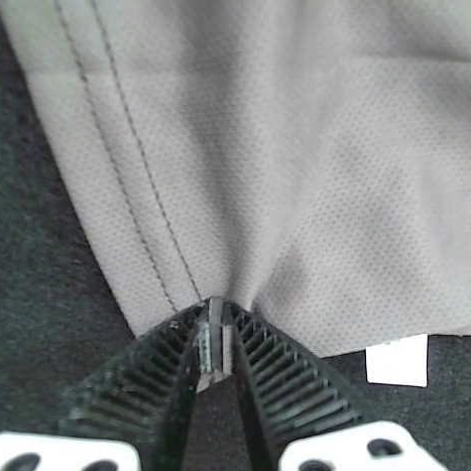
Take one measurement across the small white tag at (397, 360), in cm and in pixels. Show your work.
Actual size ≈ 2.5 cm
Edges: (365, 359), (426, 361)
Apparent size = √((426 - 365)² + (361 - 359)²) = 61 px
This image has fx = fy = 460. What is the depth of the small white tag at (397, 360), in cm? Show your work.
Depth = focal length · actual size / apparent size = 460 · 2.5 / 61 = 18.9 cm
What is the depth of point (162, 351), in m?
0.116
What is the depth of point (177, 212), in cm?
15.1
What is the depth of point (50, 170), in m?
0.145
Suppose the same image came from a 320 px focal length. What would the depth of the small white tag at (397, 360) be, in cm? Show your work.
Depth = focal length · actual size / apparent size = 320 · 2.5 / 61 = 13.1 cm
